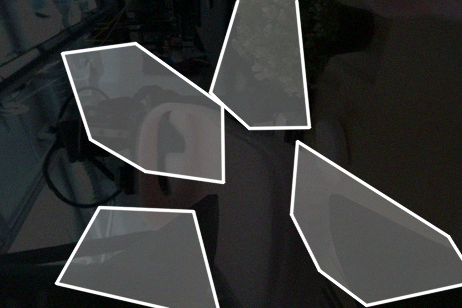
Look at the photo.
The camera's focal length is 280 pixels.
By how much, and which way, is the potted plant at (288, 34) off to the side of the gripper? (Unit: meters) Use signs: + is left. -0.04
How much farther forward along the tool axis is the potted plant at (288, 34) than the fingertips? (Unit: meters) 0.31
